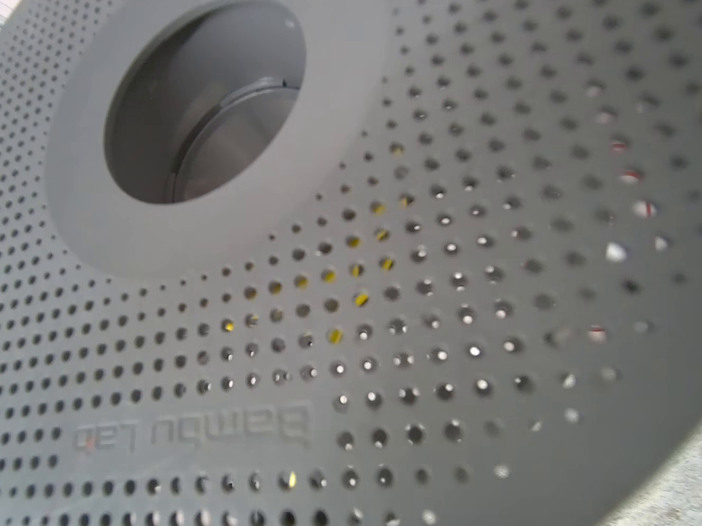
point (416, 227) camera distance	6.5 centimetres.
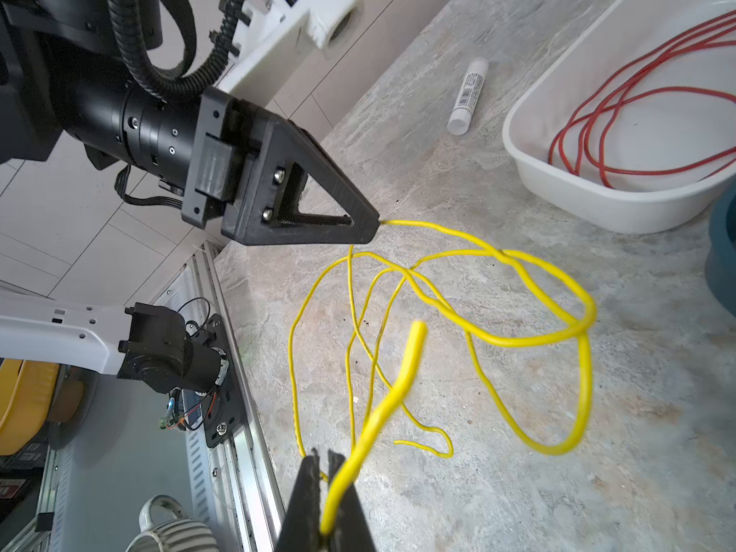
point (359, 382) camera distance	34.1 centimetres.
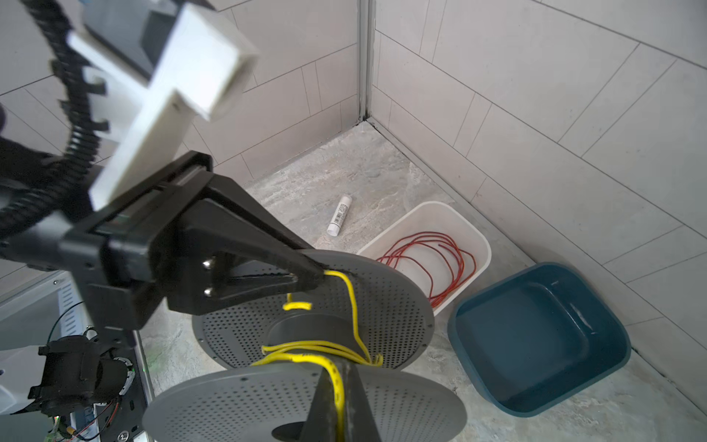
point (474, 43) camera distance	41.7 centimetres.
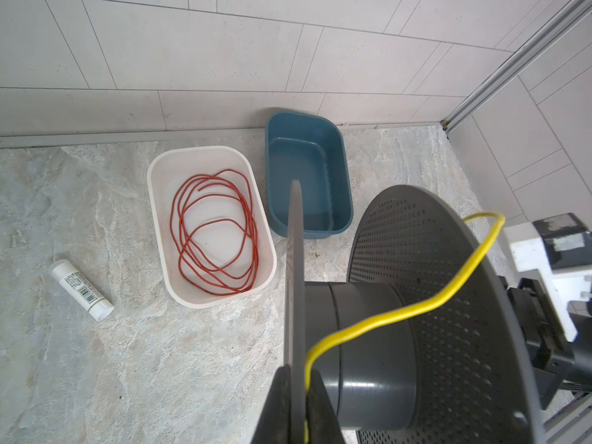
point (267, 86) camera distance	49.6 centimetres.
